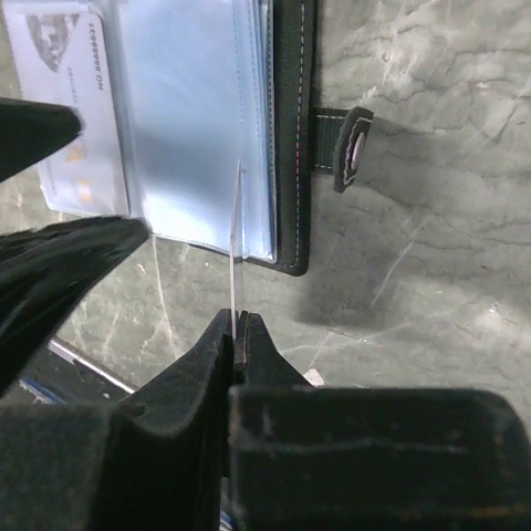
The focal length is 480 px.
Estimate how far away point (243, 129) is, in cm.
16.7
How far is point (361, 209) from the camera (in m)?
0.165
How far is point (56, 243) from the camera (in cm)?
13.9
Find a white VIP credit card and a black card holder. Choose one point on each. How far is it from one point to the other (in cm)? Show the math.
White VIP credit card: at (53, 28), depth ≈ 19.4 cm
Black card holder: at (318, 135), depth ≈ 16.0 cm
Gap in the image plane ≈ 11.6 cm
Depth gap = 19.4 − 16.0 = 3.4 cm
Distance = √(gap in the image plane² + depth gap²) = √(11.6² + 3.4²) = 12.1 cm
